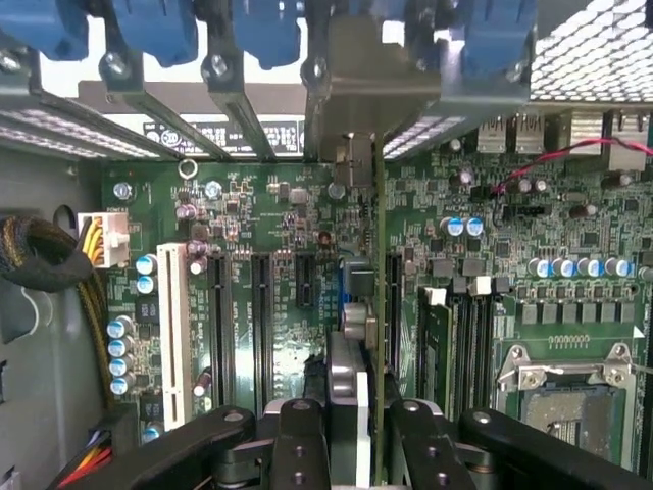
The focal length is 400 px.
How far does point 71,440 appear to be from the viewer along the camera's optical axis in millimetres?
172

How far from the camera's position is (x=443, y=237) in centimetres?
19.7

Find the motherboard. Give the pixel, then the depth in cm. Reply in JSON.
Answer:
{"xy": [255, 203], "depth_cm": 19.0}

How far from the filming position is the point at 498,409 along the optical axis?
0.20 m

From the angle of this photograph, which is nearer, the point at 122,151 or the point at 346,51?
the point at 346,51

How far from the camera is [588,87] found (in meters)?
0.14

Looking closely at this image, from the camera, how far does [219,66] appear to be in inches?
3.17

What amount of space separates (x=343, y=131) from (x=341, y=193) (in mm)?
76

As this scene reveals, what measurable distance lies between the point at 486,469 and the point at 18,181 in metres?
0.17

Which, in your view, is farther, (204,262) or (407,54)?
(204,262)

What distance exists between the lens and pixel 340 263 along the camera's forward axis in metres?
0.20

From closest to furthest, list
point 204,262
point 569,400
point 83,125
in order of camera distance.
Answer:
point 83,125 → point 204,262 → point 569,400

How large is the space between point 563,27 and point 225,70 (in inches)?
3.15

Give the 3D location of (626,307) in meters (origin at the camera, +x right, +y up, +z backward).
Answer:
(0.151, -0.029, -0.199)

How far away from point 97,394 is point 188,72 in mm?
170

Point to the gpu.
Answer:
(380, 305)

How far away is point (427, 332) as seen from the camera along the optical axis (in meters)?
0.19

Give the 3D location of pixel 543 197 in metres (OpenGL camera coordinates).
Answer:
(0.108, 0.026, -0.198)

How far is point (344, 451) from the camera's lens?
0.358 ft
